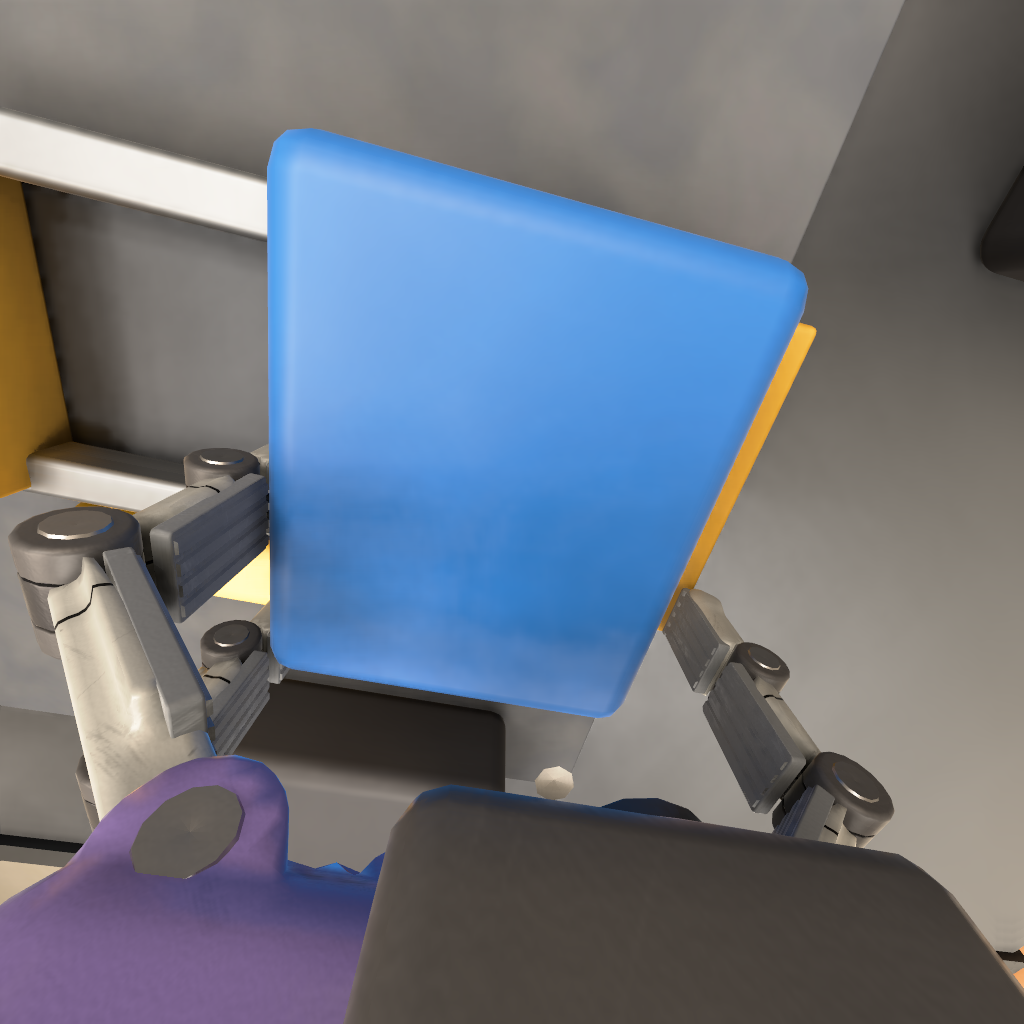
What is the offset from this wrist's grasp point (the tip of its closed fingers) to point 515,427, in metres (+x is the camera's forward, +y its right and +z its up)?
(-0.066, 0.003, 0.040)

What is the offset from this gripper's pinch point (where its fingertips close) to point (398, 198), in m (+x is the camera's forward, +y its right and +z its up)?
(-0.082, -0.016, 0.074)

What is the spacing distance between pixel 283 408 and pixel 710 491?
0.089 metres

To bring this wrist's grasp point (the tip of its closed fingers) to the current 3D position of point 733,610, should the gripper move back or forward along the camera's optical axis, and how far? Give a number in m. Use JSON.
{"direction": "forward", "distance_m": 0.069}

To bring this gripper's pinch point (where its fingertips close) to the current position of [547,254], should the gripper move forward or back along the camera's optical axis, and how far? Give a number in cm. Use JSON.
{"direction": "back", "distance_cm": 7.8}

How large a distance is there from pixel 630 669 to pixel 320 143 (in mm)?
126

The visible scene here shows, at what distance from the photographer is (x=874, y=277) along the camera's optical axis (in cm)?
15.9

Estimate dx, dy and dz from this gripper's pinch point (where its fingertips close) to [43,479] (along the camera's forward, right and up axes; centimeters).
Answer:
(0.3, -16.5, 3.5)

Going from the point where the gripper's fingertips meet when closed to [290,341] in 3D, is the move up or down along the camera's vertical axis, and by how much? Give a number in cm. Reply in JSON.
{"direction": "up", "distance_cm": 5.4}

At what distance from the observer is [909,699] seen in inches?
9.78

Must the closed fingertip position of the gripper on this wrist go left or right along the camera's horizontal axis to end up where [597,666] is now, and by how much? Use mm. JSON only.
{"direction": "right", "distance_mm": 25}

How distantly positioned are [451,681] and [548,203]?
0.108 meters

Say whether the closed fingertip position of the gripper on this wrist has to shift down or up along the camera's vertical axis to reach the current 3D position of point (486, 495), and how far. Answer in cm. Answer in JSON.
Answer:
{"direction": "up", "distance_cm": 2.7}

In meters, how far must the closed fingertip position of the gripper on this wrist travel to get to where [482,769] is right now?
0.118

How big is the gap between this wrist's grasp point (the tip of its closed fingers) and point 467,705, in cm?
12.9

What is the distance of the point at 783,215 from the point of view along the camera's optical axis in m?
0.149

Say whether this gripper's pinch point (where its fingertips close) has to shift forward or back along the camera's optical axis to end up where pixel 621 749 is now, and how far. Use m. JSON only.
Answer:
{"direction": "forward", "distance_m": 0.113}

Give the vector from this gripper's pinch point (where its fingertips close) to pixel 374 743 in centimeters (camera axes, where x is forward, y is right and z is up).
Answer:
(5.8, -6.4, -8.9)

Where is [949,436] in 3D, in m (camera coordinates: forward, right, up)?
(0.184, 0.185, 0.032)

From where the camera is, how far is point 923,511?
19.9 centimetres
